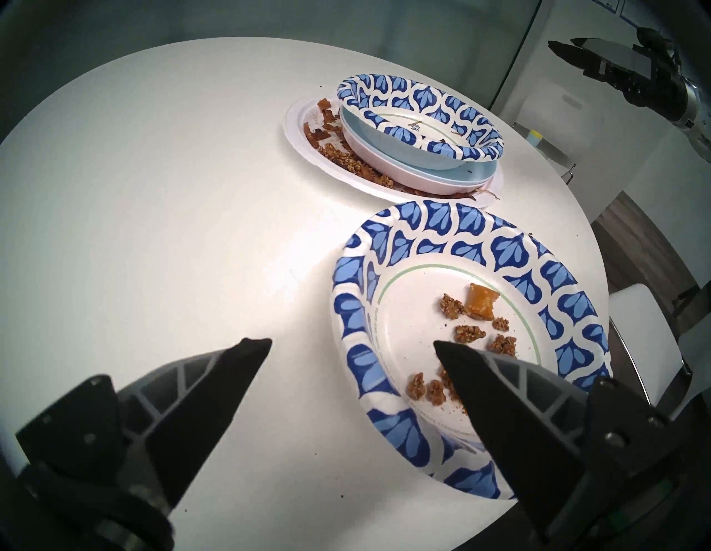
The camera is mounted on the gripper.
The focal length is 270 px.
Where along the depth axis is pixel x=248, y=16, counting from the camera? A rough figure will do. 23 in.
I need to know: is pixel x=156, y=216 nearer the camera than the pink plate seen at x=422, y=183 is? Yep.
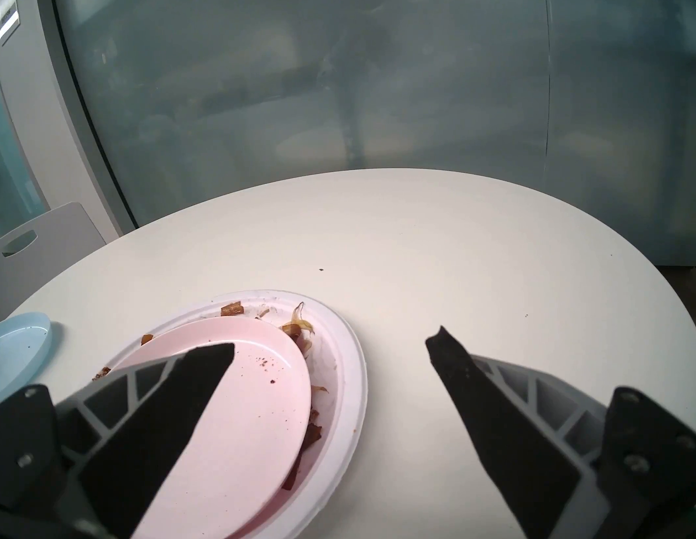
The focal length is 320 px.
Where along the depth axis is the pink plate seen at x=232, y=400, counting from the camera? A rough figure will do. 9 in.
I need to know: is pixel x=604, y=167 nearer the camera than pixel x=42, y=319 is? Nope.
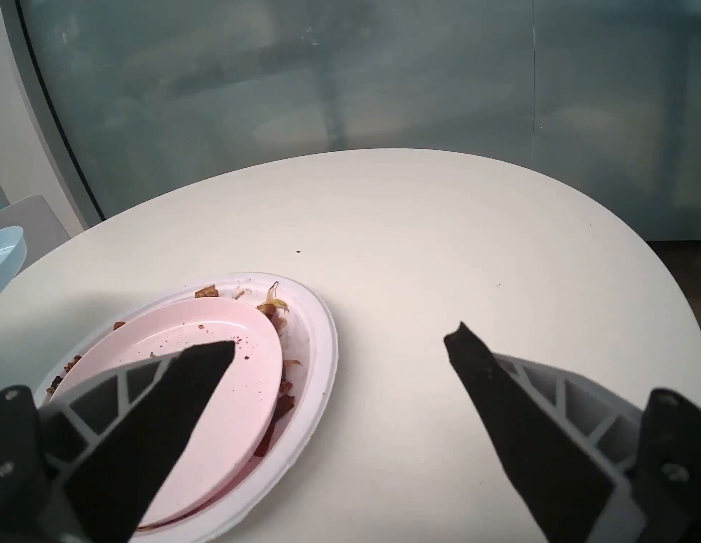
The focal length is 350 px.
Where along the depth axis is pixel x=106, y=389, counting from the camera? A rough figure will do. 3 in.
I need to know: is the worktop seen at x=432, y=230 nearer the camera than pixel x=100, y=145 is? Yep.
